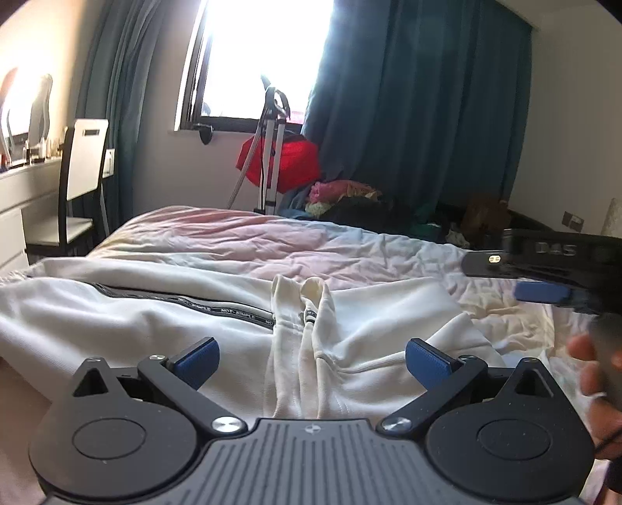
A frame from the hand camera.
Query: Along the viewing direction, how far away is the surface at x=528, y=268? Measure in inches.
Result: 5.2 in
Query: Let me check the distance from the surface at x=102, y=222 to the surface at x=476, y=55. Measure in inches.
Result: 104.3 in
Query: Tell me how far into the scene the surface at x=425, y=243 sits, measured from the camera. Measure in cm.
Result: 79.6 cm
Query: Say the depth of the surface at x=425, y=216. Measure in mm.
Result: 1393 mm
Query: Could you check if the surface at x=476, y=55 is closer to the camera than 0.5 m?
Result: No
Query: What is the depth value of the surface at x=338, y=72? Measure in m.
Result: 1.387 m
